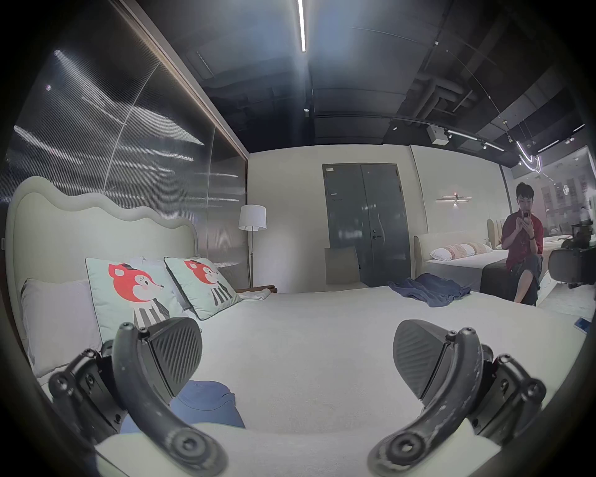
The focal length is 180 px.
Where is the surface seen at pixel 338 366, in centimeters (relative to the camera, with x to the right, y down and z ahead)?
(10.4, 33.1, 37.6)

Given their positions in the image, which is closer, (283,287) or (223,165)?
(223,165)

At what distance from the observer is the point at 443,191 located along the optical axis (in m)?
2.663

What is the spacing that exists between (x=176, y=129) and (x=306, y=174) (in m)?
2.199

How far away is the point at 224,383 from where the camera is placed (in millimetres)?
306

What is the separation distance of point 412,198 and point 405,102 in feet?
6.521

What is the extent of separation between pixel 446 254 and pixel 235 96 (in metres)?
4.472

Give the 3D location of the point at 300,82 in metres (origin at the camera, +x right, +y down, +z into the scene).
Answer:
(0.048, -2.655, 2.233)

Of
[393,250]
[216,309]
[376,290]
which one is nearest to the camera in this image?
[216,309]

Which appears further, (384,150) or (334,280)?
(384,150)

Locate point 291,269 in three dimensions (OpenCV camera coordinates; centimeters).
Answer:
(-10.4, 48.8, 281.7)

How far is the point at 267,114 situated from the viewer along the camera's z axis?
10.104 ft

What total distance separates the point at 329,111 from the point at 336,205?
1516 mm

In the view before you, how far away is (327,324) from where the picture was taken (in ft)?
2.206

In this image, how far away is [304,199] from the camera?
2928 millimetres

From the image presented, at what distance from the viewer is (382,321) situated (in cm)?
60.4

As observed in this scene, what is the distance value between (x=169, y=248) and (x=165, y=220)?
0.224 meters

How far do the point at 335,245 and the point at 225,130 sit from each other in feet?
8.079

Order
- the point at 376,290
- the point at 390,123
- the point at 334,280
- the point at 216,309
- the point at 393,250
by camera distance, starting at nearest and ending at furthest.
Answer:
the point at 216,309, the point at 376,290, the point at 334,280, the point at 390,123, the point at 393,250

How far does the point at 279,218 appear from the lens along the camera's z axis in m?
2.924

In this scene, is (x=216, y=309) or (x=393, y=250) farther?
(x=393, y=250)

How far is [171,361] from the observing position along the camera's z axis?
0.080m

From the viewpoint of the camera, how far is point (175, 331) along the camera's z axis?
96 millimetres
